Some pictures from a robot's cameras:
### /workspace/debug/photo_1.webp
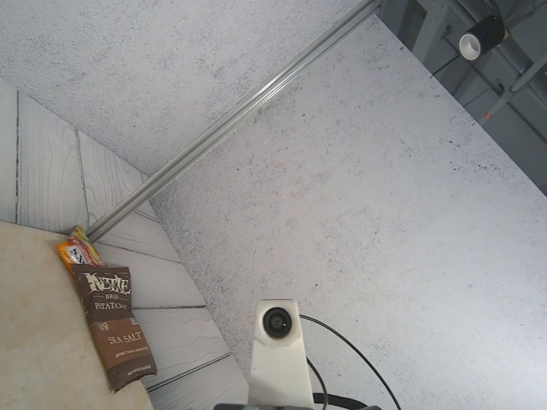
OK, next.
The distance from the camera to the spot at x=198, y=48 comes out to 31.0 in.
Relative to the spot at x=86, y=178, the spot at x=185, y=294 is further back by 6.6 in.
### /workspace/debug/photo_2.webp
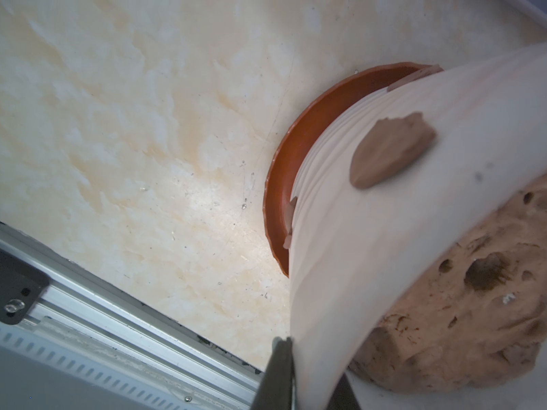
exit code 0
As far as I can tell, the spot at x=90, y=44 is 7.0 in from the camera.
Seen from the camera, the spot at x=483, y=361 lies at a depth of 4.7 in.
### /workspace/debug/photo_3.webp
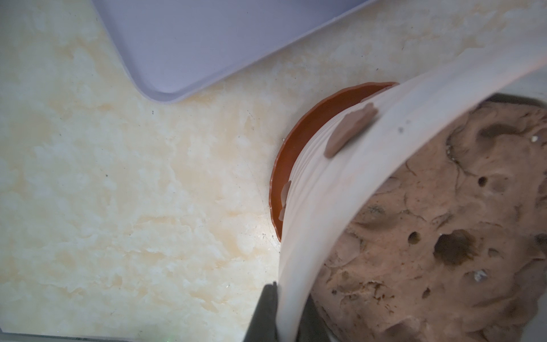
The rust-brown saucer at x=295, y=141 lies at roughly 7.7 in from the camera.
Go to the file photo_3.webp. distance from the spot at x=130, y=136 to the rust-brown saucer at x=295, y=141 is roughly 7.2 in
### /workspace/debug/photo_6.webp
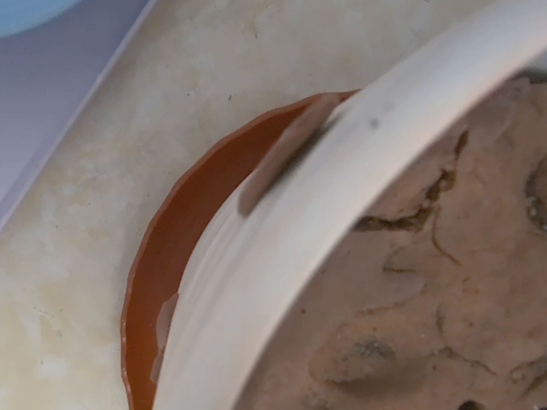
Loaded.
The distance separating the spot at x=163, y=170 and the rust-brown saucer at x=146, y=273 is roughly 1.9 in.
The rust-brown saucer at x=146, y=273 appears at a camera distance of 7.7 in.
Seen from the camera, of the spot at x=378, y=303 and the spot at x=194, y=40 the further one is the spot at x=194, y=40.
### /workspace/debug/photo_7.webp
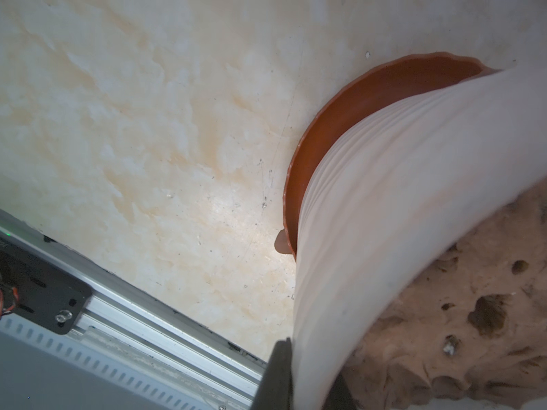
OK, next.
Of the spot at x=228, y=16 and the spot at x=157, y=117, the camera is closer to the spot at x=228, y=16.
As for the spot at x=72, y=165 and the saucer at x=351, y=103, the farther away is the spot at x=72, y=165.
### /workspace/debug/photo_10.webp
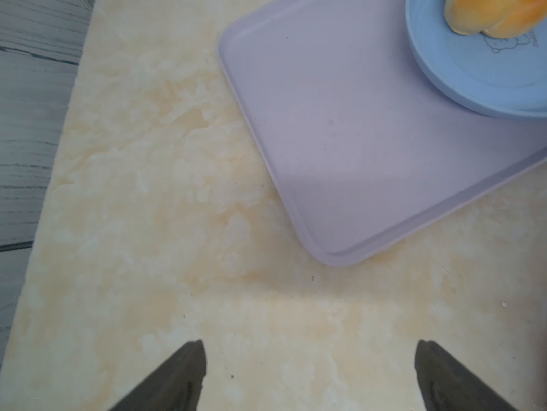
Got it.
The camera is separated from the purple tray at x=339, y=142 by 8.0 in.
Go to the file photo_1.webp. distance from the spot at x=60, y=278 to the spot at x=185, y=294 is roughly 14.8 in
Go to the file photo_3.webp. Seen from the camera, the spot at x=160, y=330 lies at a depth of 11.5 in.
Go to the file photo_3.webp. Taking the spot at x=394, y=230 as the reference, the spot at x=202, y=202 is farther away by 5.1 in.
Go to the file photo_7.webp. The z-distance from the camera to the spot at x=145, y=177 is 8.7 in.
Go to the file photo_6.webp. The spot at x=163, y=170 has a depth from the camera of 8.4 in.
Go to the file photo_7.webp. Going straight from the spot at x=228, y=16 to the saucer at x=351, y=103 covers 4.2 in.
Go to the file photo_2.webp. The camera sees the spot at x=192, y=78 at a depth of 7.2 in.
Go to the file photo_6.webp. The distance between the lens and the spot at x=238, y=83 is 8.7 in.
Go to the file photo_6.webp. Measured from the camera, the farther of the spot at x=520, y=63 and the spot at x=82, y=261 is the spot at x=82, y=261.
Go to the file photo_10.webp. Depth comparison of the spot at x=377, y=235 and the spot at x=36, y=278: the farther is the spot at x=36, y=278.
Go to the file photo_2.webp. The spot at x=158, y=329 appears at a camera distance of 11.2 in.
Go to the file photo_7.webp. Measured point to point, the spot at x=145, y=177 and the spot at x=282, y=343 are 7.8 in apart.
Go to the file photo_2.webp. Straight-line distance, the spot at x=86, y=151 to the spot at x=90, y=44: 2.9 in.
